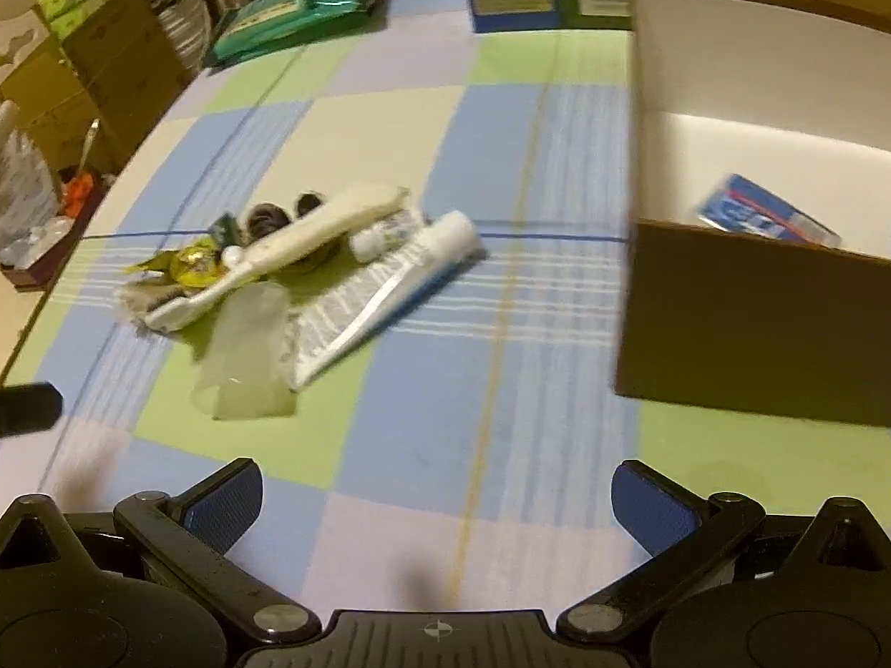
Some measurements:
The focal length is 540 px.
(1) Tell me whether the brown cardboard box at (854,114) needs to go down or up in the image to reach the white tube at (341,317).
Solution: Down
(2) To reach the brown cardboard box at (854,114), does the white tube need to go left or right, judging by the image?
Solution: Right
